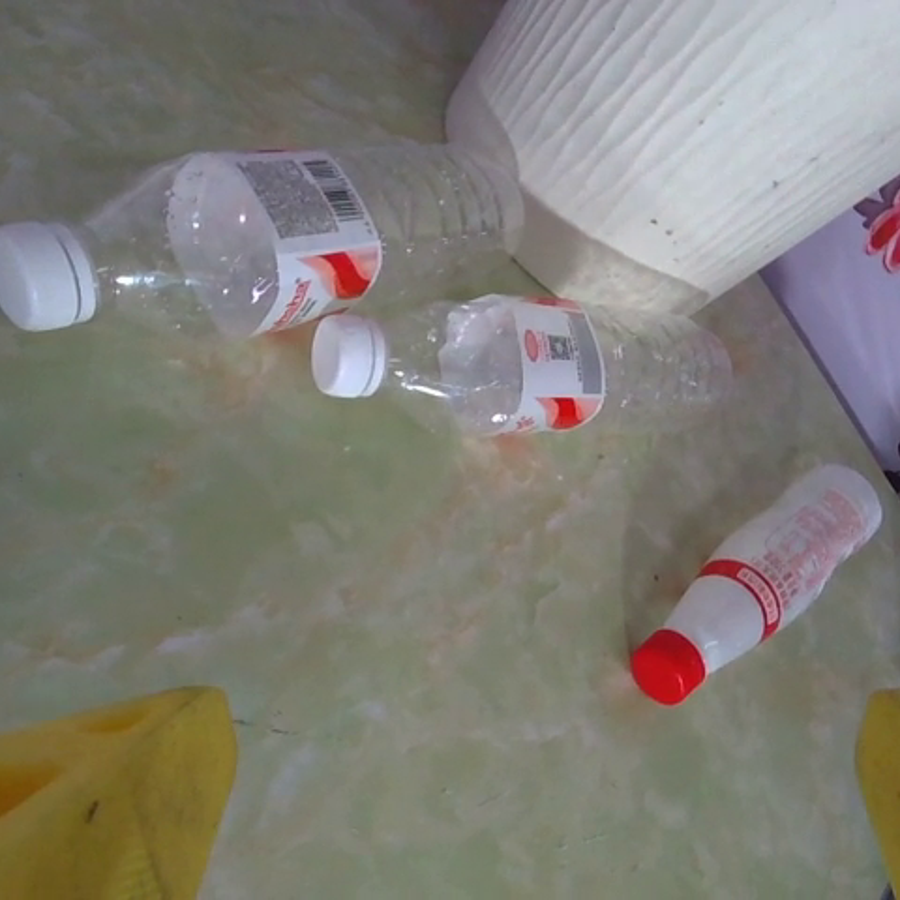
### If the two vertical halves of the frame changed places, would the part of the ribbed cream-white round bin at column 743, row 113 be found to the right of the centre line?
no

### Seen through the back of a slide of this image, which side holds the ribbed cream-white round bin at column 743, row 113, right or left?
left

